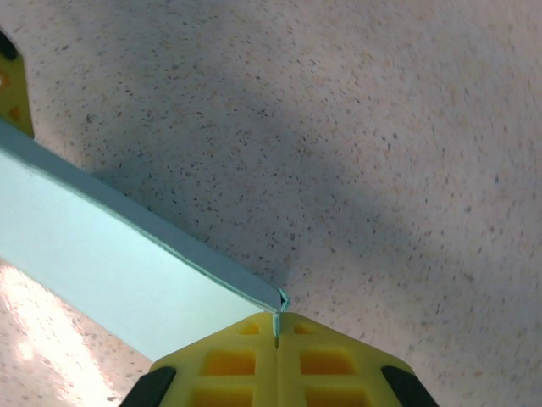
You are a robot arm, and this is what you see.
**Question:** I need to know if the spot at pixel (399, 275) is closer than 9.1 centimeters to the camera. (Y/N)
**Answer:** N.

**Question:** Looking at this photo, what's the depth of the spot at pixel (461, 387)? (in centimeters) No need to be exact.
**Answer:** Approximately 20 centimeters.

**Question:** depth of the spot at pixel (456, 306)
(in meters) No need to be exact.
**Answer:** Approximately 0.21 meters.

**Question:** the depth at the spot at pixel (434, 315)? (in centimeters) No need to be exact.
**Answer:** Approximately 21 centimeters.

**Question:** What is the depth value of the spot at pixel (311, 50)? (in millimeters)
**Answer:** Approximately 255 millimeters.

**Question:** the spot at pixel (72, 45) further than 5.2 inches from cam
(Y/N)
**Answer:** Y.

